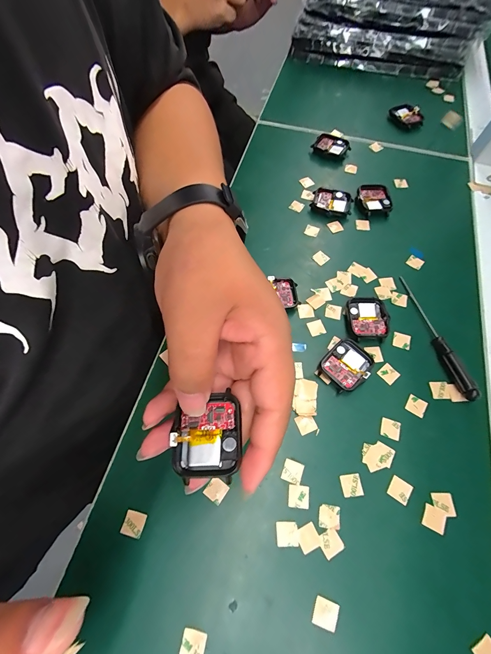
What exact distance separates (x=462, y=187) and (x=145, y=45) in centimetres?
39.1

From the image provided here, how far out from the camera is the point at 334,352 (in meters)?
0.269

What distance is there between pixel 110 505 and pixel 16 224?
0.666ft

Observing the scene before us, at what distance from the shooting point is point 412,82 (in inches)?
19.05

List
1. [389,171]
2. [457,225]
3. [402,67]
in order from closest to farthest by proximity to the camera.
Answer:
[457,225]
[389,171]
[402,67]

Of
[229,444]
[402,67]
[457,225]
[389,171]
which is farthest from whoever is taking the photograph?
[402,67]

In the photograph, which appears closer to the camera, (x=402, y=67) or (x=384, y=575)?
(x=384, y=575)

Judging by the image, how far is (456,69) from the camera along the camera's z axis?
46.6 centimetres

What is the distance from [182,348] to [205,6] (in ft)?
2.012

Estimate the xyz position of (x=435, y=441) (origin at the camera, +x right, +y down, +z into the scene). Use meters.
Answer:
(0.159, 0.096, 0.243)

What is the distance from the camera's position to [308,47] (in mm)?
489

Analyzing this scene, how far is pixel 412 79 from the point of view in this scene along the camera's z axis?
0.483m

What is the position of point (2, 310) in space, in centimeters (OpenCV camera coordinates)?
(-14.5, -1.0, 17.3)

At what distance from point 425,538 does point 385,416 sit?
0.289 feet

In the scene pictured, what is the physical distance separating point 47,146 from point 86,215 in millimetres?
39

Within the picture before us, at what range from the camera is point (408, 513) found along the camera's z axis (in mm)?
220

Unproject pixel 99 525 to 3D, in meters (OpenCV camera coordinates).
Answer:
(-0.108, 0.147, 0.215)

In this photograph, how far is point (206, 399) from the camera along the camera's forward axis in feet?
0.493

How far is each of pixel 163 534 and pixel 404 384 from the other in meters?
0.234

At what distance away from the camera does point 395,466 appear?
9.21 inches

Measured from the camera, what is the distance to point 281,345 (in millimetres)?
150

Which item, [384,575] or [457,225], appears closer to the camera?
[384,575]

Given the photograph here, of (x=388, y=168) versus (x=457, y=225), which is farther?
(x=388, y=168)
